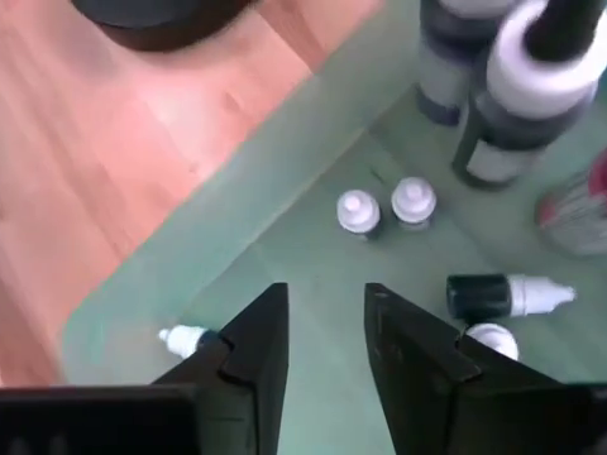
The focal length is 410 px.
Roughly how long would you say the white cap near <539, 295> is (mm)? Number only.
27
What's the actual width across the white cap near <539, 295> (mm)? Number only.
15
